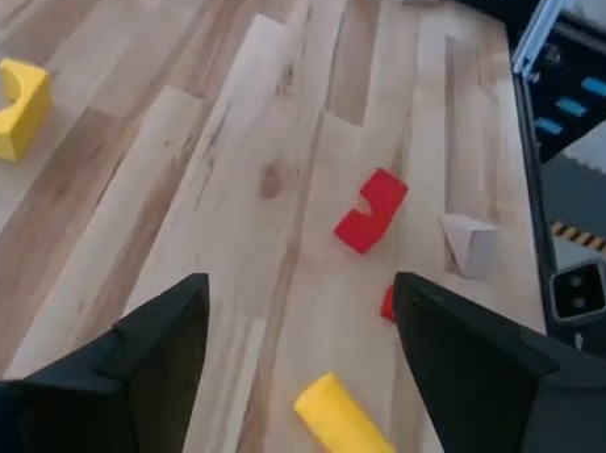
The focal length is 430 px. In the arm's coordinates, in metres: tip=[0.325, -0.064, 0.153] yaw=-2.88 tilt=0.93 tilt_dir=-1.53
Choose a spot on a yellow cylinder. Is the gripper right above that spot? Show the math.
Yellow cylinder: at (343, 418)
Spot straight below the gripper: (205, 397)
Offset right in the image ≈ 0.075 m
Offset up in the image ≈ -0.012 m
Image right, in the arm's axes = (cos(yaw), sin(yaw)) = (cos(-2.88), sin(-2.88)) = (-0.966, -0.259)
Image up, in the arm's axes = (-sin(yaw), cos(yaw)) = (0.259, -0.966)
Move = offset right × image right + offset up × image up = 0.075 × (-0.966, -0.259) + (-0.012) × (0.259, -0.966) = (-0.076, -0.008) m
Goal = tip + move = (0.325, -0.064) + (-0.076, -0.008) = (0.249, -0.072) m
Distance to move = √((-0.076)² + (-0.008)²) = 0.076 m
Lined up (within 0.02 m)? 0.076 ≥ 0.02, so no
